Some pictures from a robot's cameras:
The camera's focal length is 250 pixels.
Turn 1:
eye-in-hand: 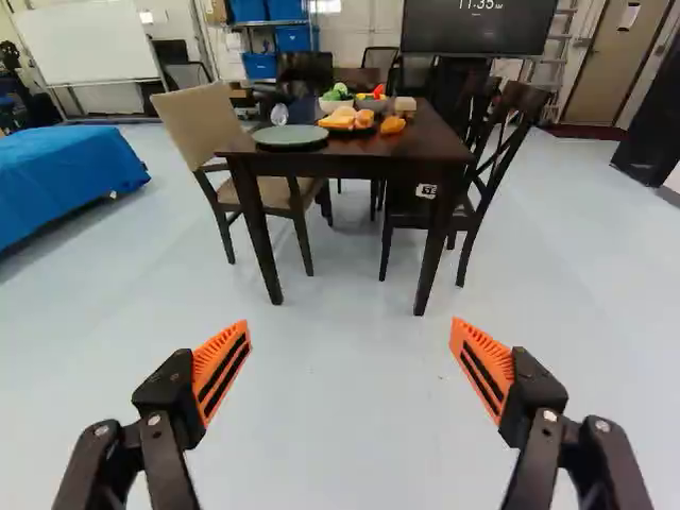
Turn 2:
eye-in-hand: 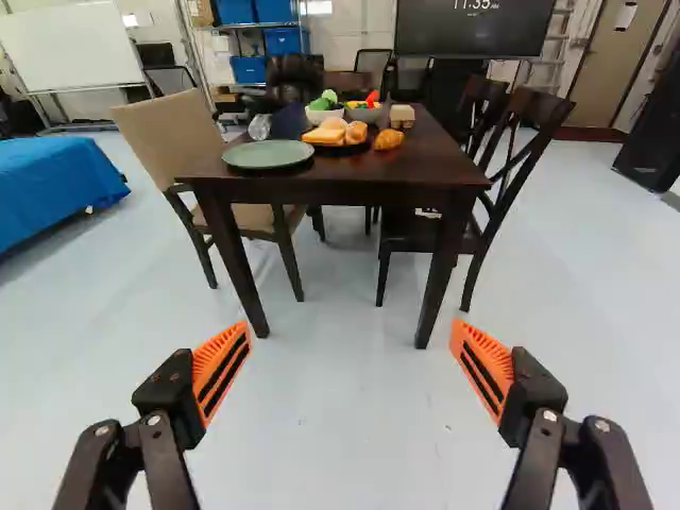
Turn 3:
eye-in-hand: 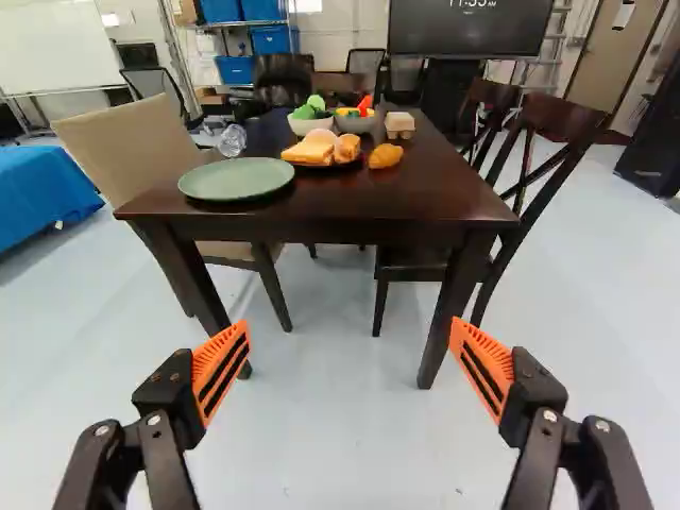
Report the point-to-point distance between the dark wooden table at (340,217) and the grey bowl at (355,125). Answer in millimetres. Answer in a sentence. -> It's about 580 millimeters.
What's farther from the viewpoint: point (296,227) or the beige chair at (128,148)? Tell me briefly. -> The beige chair at (128,148), I'd say.
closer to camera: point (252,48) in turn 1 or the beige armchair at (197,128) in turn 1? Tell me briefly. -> Looks like the beige armchair at (197,128) in turn 1.
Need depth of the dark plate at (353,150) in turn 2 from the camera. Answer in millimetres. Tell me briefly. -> Estimated at 777 millimeters.
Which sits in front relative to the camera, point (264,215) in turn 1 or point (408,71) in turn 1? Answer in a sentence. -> The nearer one is point (264,215) in turn 1.
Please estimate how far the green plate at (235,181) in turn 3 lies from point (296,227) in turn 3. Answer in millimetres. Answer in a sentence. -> I'd say 228 millimeters.
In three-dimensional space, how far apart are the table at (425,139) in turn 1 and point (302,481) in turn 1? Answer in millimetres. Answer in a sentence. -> My estimate is 1115 millimeters.
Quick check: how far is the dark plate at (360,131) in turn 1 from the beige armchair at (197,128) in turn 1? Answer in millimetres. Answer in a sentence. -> They're about 681 millimeters apart.
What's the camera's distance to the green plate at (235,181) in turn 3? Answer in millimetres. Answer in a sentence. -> It's about 582 millimeters away.
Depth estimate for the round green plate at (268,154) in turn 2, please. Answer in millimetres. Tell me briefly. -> Roughly 724 millimeters from the viewpoint.
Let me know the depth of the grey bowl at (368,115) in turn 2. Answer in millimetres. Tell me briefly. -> Somewhere near 1008 millimeters.
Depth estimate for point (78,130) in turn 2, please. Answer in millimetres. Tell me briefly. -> Maybe 4081 millimeters.
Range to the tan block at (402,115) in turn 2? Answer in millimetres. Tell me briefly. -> Maybe 967 millimeters.
